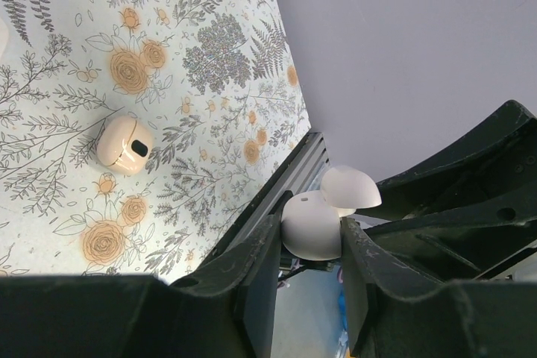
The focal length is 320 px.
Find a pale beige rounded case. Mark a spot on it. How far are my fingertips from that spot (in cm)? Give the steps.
Where the fingertips would meet: at (310, 222), depth ≈ 14.9 cm
Pale beige rounded case: at (125, 143), depth ≈ 29.7 cm
Forward = object depth - fingertip depth = 29.7 - 14.9 = 14.8 cm
Right of the fingertips ≈ -17.4 cm
Down from the fingertips ≈ -5.5 cm
Straight-line distance = √(forward² + right² + down²) = √(14.8² + (-17.4)² + (-5.5)²) = 23.5 cm
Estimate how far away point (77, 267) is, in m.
0.279
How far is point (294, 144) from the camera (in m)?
0.653
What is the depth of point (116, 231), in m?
0.312
